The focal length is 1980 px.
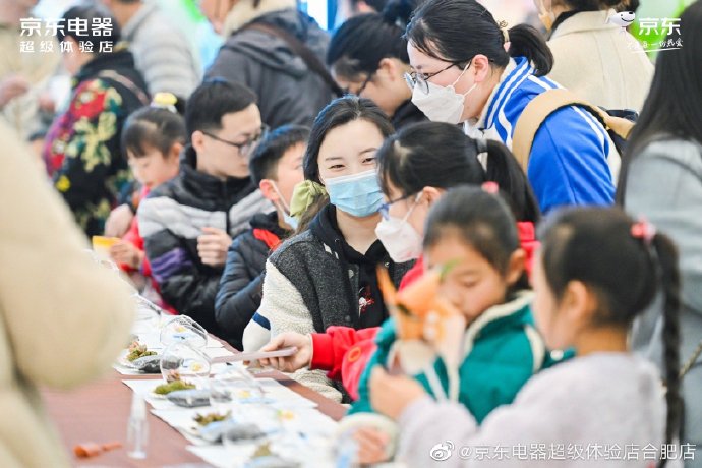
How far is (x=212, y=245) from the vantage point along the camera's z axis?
6.89 m

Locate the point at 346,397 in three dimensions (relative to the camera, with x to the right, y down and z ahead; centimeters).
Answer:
(-1, 39, 473)

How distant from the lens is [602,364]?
9.13ft

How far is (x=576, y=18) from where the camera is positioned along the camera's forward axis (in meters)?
5.91

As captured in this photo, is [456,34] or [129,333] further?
[456,34]

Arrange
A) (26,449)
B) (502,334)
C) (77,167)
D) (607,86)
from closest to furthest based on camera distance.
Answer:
(26,449)
(502,334)
(607,86)
(77,167)

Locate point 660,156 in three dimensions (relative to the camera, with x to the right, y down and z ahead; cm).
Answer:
(57, -14, 365)

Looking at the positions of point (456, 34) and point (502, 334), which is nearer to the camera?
point (502, 334)

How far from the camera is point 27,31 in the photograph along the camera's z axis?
30.0 ft

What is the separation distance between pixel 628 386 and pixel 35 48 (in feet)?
22.5

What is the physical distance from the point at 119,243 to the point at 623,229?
482 centimetres

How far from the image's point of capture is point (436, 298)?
2.93 meters

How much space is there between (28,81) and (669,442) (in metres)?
6.78

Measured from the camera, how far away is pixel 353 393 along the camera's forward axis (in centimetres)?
399

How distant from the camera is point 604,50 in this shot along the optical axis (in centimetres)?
591

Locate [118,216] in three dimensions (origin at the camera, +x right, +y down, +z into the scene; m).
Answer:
(-0.98, -0.08, 8.40)

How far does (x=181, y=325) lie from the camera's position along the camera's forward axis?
16.7 ft

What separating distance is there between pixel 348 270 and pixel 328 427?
1.17 m

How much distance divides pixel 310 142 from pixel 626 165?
1.52 meters

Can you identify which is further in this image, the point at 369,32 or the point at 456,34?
the point at 369,32

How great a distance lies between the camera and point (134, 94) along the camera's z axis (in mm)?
9060

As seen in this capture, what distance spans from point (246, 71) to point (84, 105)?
1.09 metres

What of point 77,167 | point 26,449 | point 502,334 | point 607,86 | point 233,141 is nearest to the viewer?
point 26,449
